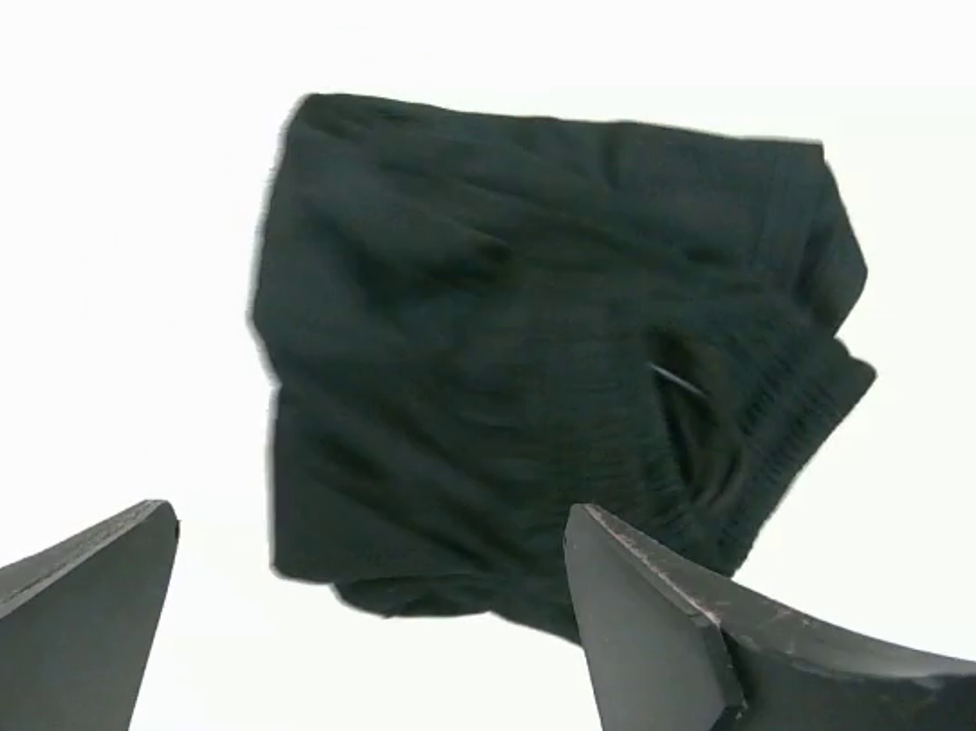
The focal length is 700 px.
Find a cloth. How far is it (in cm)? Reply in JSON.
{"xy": [524, 316], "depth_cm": 31.8}
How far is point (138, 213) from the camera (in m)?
0.316
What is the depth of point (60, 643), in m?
0.100
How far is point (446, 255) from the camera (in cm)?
30.9
